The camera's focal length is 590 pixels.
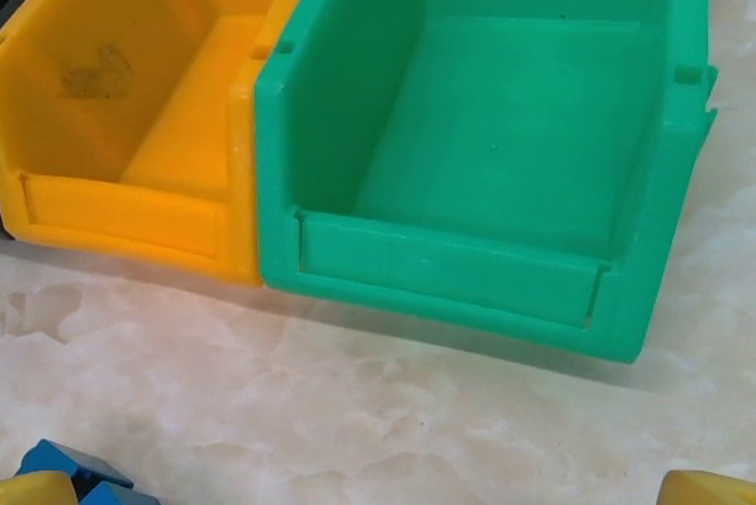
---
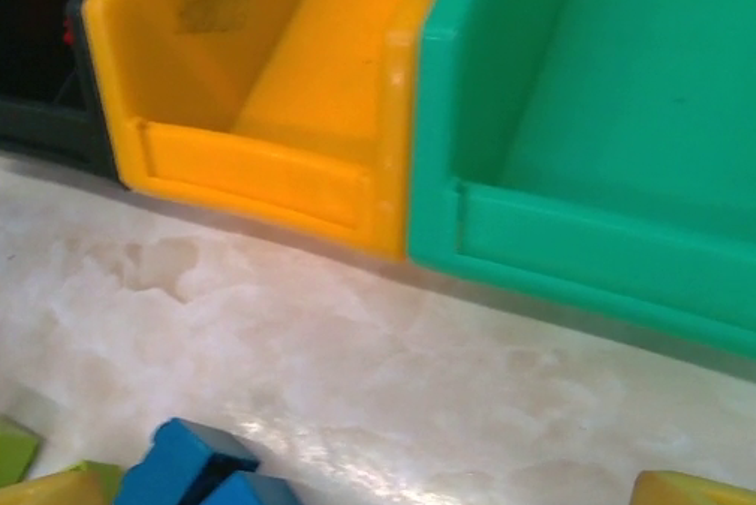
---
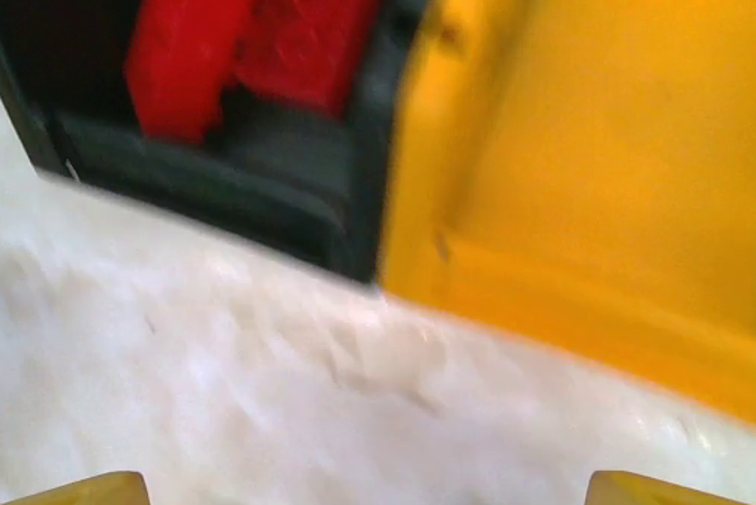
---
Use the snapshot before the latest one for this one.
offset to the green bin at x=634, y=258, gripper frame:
right 67 mm, up 14 mm, forward 64 mm
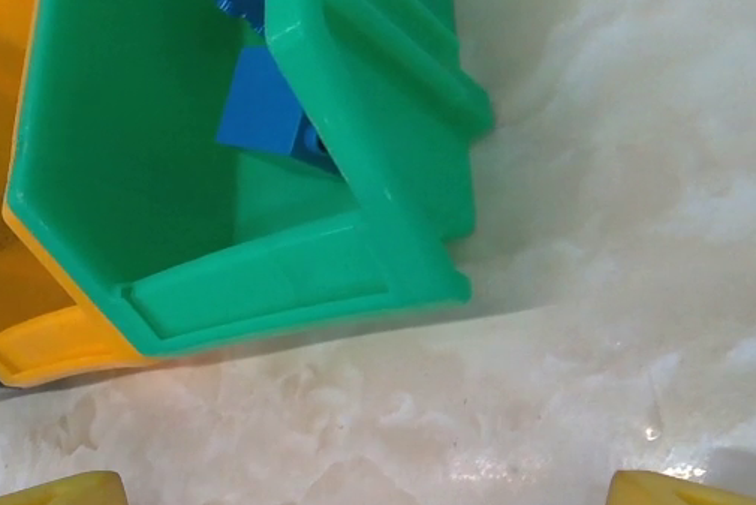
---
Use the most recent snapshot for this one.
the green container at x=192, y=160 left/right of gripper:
left
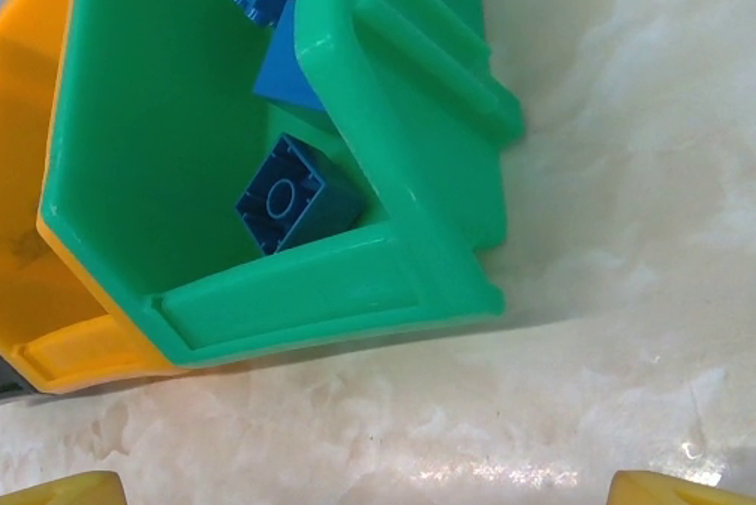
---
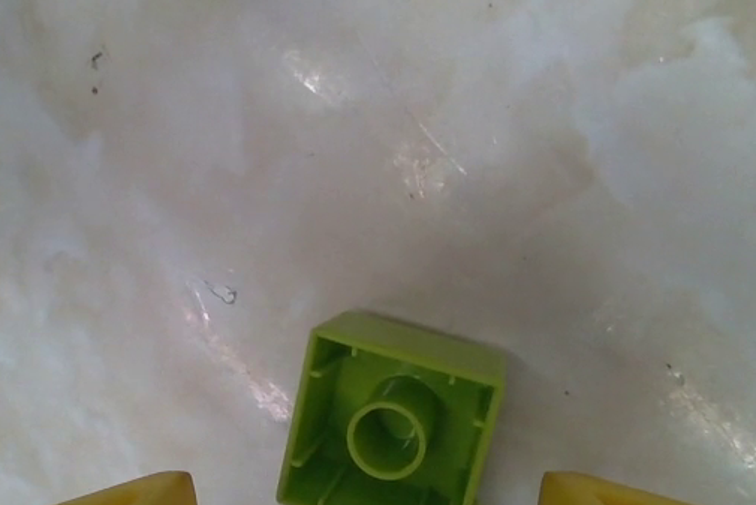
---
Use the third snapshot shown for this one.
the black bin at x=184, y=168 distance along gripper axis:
96 mm
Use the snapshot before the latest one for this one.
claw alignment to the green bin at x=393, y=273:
right 6 mm, up 16 mm
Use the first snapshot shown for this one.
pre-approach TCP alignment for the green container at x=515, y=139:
right 62 mm, up 19 mm
